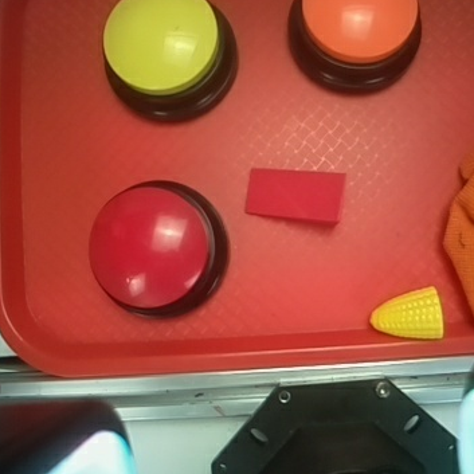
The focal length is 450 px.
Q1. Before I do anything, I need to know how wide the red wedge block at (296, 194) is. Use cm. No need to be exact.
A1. 3 cm, roughly.

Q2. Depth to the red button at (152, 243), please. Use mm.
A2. I'd estimate 259 mm.

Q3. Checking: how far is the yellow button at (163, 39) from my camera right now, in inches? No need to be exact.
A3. 10 in.

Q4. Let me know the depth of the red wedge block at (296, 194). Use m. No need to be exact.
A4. Looks like 0.29 m.

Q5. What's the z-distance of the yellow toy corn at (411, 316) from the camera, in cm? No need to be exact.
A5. 28 cm, roughly.

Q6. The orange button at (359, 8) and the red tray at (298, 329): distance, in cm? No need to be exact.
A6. Roughly 20 cm.

